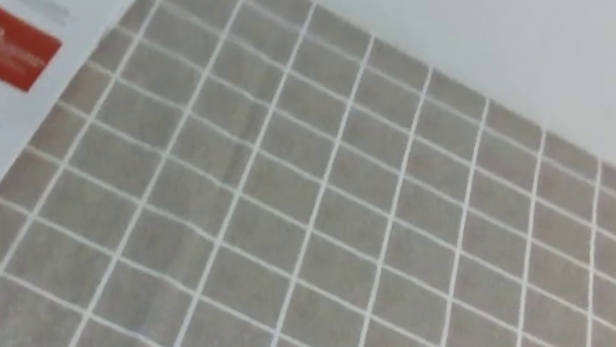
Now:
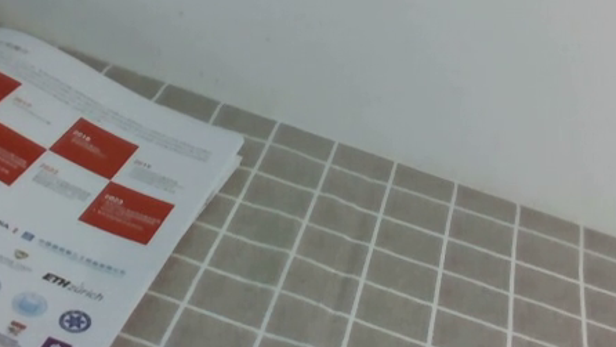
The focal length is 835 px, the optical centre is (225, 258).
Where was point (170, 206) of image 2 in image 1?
[58, 43]
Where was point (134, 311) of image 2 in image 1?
[9, 170]
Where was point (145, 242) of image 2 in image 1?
[26, 88]
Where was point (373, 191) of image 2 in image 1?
[286, 38]
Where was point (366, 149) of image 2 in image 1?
out of view
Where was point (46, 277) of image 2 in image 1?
out of view
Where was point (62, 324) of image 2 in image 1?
out of view
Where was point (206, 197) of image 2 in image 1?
[102, 30]
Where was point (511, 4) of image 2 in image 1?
out of view
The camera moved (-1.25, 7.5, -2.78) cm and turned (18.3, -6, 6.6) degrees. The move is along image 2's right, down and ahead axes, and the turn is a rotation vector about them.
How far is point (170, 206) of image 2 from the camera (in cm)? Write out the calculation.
Same point in image 1: (58, 43)
Lens distortion: small
Without the rotation = (58, 43) rotated by (-18.3, 6, -6.6) degrees = (144, 330)
Disparity in y = 330 − 206 = 124 px
Pixels from centre = 330 − 258 = 72 px
Depth = (focal length × move down − pixels from centre × move ahead) ÷ disparity = (835 × 7.5 − 72 × (-2.78)) ÷ 124 = (6262.5 − (-200.16)) ÷ 124 = 6462.66 ÷ 124 = 52.1 cm
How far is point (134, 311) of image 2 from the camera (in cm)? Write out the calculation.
Same point in image 1: (9, 170)
Lens distortion: small
Without the rotation = (9, 170) rotated by (-18.3, 6, -6.6) degrees = (104, 459)
Disparity in y = 459 − 311 = 148 px
Pixels from centre = 459 − 258 = 201 px
Depth = (focal length × move down − pixels from centre × move ahead) ÷ disparity = (835 × 7.5 − 201 × (-2.78)) ÷ 148 = (6262.5 − (-558.78)) ÷ 148 = 6821.28 ÷ 148 = 46.1 cm
